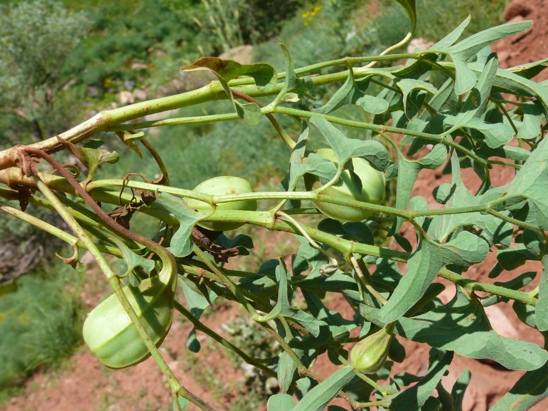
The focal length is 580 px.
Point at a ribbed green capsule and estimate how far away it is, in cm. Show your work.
Location: (119, 325)
Endpoints: (94, 355), (175, 281)
Size in the image = √((175 − 94)² + (355 − 281)²) = 110 px
Physical size ≈ 4.2 cm
Depth = focal length × physical size ÷ size in the image = 580 × 4.2 ÷ 110 = 22.1 cm
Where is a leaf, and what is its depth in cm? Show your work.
Location: (237, 71)
Endpoints: (185, 67), (277, 78)
Size in the image = √((277 − 185)² + (78 − 67)²) = 93 px
Physical size ≈ 3.5 cm
Depth = focal length × physical size ÷ size in the image = 580 × 3.5 ÷ 93 = 21.8 cm
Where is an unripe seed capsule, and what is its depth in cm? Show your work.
Location: (372, 350)
Endpoints: (356, 370), (393, 323)
Size in the image = √((393 − 356)² + (370 − 323)²) = 60 px
Physical size ≈ 2.3 cm
Depth = focal length × physical size ÷ size in the image = 580 × 2.3 ÷ 60 = 22.2 cm
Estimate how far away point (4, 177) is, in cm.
23.4
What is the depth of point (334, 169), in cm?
22.0
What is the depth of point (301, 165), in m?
0.224
